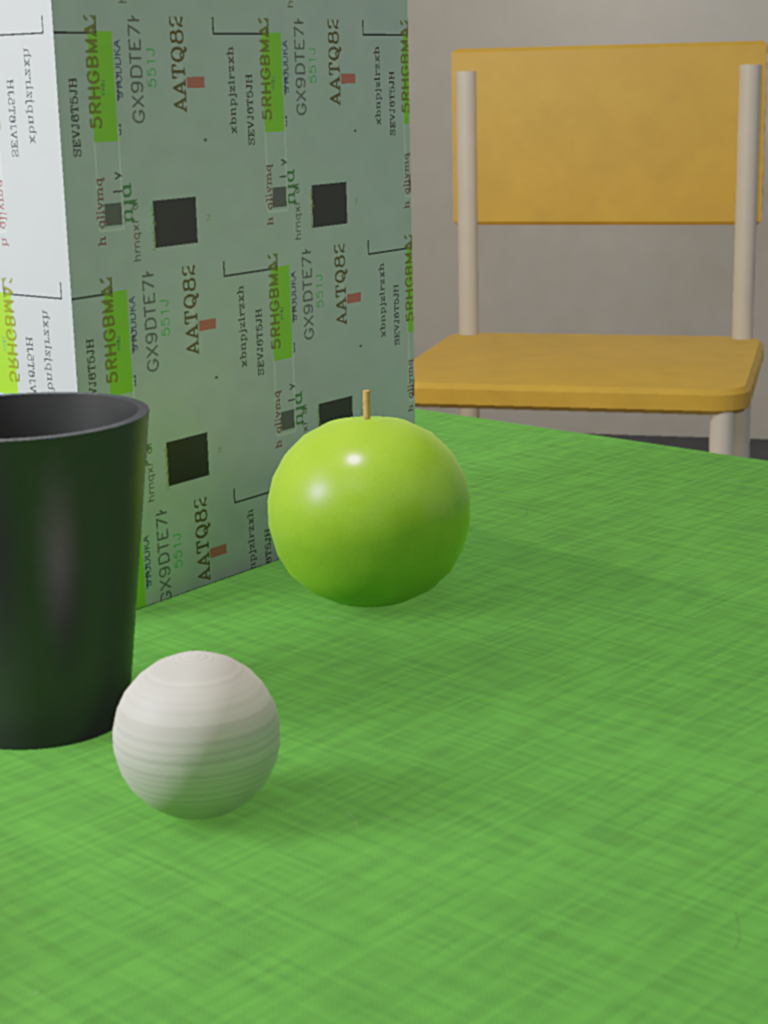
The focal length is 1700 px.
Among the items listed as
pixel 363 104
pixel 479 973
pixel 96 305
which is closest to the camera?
pixel 479 973

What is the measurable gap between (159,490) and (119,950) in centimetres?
26.3

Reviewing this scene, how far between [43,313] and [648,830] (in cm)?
27.9

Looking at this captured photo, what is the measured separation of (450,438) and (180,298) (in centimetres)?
30.4

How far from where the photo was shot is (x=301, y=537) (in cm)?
58.5

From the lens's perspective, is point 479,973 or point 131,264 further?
point 131,264

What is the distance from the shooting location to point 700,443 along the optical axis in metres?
3.83

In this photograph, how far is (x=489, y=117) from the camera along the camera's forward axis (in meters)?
2.33

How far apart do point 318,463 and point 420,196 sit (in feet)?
11.22

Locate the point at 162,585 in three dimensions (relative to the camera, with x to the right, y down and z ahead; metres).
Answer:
(-0.081, 0.027, 0.622)

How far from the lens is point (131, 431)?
0.48m

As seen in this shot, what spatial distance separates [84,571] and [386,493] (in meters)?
0.13

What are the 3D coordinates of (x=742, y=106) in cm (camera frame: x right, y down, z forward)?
(47.0, -53.2, 223.3)

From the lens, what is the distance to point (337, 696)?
524 mm

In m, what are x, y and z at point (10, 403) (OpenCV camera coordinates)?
(-0.114, -0.033, 0.521)

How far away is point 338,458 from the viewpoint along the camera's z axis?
0.58 metres

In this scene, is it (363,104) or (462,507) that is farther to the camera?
(363,104)

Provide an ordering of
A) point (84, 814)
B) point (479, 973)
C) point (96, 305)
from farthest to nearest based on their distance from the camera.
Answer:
point (96, 305) > point (84, 814) > point (479, 973)

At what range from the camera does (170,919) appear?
0.39 m

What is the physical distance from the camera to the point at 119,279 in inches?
23.01

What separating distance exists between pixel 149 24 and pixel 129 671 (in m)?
0.23

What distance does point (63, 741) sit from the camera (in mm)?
489

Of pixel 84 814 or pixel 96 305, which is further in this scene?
pixel 96 305
